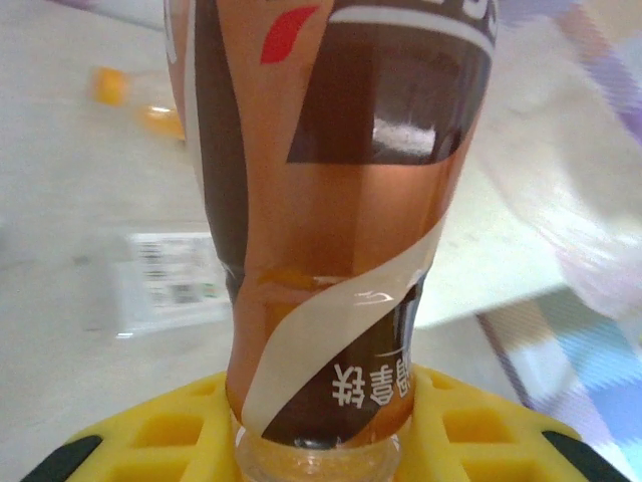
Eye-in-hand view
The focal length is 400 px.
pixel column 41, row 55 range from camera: 13.6 inches.
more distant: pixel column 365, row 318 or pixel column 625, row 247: Pixel column 625, row 247.
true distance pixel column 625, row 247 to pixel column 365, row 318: 13.9 inches.
